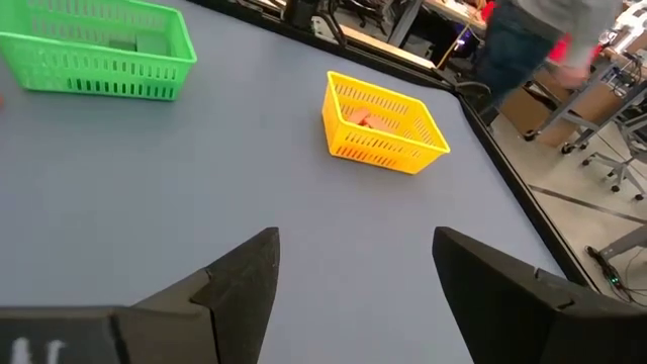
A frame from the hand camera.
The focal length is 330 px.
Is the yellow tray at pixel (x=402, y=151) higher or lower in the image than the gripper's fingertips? Higher
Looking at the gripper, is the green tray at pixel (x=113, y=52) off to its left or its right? left
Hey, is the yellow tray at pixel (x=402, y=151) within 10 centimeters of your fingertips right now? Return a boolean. False
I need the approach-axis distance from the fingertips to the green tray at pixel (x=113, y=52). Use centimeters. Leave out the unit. 20.3
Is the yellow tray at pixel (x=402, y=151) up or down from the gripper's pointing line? down
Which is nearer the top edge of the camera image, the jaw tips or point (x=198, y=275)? The jaw tips
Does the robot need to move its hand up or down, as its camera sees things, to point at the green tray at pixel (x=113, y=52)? up
